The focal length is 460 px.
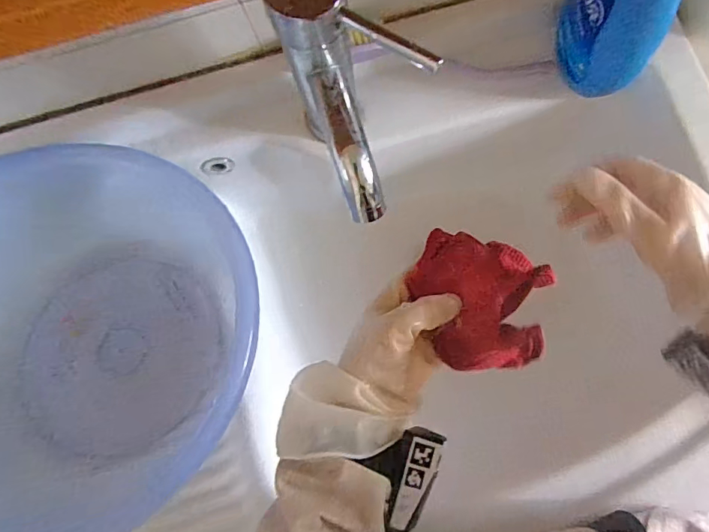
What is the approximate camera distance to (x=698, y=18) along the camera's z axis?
16.20 inches

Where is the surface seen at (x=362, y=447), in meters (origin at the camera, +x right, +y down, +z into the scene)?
(0.008, 0.124, 0.325)

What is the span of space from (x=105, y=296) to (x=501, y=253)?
1.333 feet

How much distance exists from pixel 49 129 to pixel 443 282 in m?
0.361

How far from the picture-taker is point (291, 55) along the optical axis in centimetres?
32.4

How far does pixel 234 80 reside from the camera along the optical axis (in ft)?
1.475

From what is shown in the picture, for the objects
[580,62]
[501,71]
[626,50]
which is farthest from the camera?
[501,71]

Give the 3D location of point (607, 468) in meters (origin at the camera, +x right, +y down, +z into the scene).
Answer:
(0.244, 0.195, 0.426)

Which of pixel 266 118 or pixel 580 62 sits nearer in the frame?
pixel 580 62

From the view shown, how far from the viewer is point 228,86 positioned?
45.3cm

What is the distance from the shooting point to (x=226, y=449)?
451mm

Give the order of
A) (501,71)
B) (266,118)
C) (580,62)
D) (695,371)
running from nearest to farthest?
(695,371) → (580,62) → (266,118) → (501,71)

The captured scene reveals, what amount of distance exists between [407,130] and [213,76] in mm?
257

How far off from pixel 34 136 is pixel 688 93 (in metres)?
0.592

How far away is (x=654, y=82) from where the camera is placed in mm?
416

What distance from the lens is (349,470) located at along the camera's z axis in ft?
1.022

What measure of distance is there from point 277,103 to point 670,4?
0.350 metres

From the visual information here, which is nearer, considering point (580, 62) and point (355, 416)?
point (355, 416)

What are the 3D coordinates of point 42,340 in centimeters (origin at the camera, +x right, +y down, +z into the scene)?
(-30.2, 7.2, 50.4)

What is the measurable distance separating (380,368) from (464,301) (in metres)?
0.082

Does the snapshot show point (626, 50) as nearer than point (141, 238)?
Yes

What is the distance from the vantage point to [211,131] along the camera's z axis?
47.5cm

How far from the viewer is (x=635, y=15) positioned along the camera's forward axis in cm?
34.4
